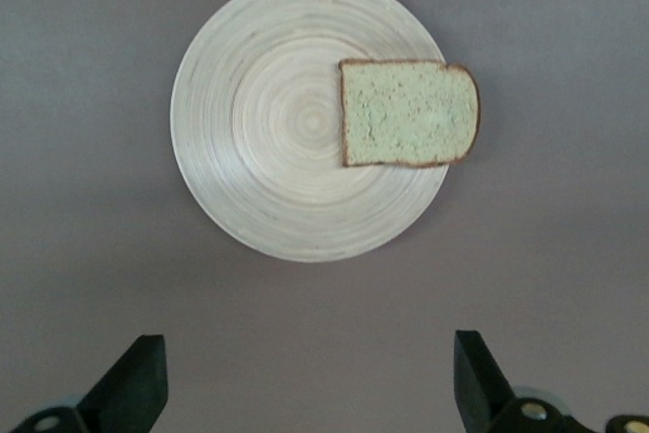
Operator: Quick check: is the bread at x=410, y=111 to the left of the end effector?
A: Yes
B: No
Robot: B
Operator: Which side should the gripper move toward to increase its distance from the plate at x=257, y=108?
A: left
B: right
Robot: B
